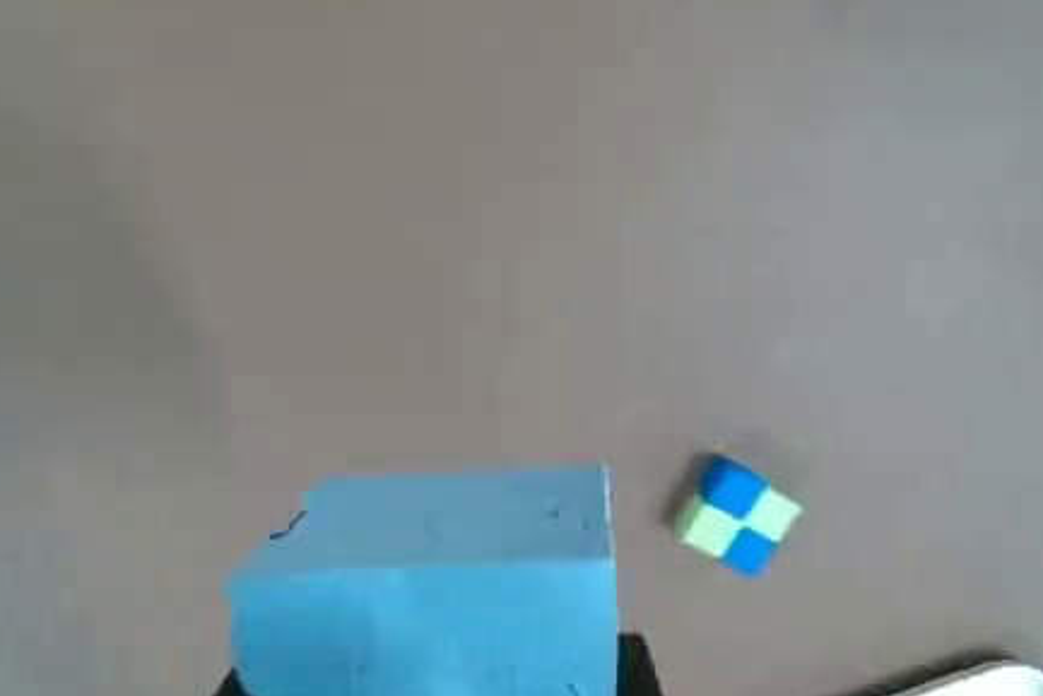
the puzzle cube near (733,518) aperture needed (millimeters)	45
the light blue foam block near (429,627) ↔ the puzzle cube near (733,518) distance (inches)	13
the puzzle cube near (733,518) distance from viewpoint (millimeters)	424
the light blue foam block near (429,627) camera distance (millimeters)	125
